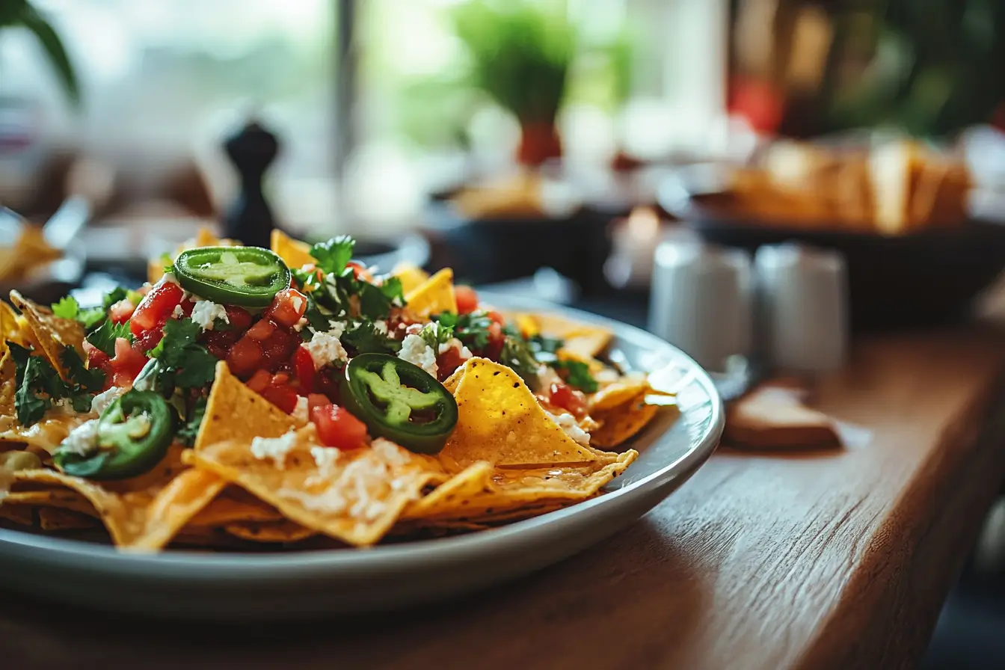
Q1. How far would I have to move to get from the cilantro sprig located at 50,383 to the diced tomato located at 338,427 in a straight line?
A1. 10.8 cm

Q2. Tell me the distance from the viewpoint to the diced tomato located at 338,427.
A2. 46.8 cm

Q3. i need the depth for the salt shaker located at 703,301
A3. 69.3 cm

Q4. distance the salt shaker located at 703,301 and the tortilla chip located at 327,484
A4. 29.7 cm

